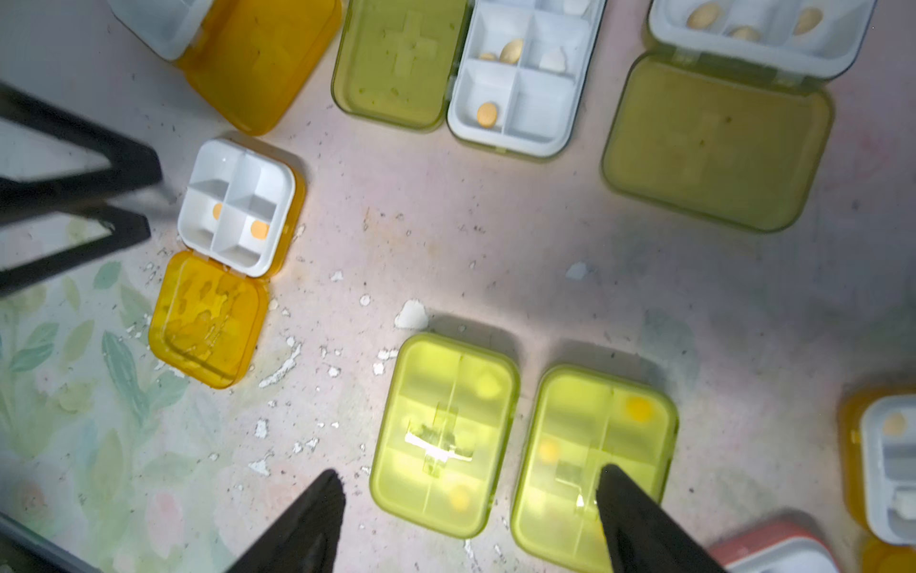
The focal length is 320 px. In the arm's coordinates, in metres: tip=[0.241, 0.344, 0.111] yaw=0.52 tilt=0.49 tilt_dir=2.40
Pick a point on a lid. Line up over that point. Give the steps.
Lid: at (453, 395)
Where the gripper would land: (485, 396)
Error right in the image ≈ -0.017 m
Error up in the image ≈ -0.001 m
Image right, in the arm's axes = (cos(yaw), sin(yaw)) = (cos(0.52), sin(0.52)) = (0.868, 0.497)
Image up, in the arm's axes = (-sin(yaw), cos(yaw)) = (-0.497, 0.868)
Move = error right * image right + error up * image up = -0.017 * (0.868, 0.497) + (-0.001) * (-0.497, 0.868) = (-0.014, -0.009) m
New position = tip + move = (0.241, 0.344) + (-0.014, -0.009) = (0.227, 0.335) m
Distance to move = sqrt((-0.014)^2 + (-0.009)^2) = 0.017 m
Already lined up (within 0.02 m)? 0.017 < 0.02, so yes
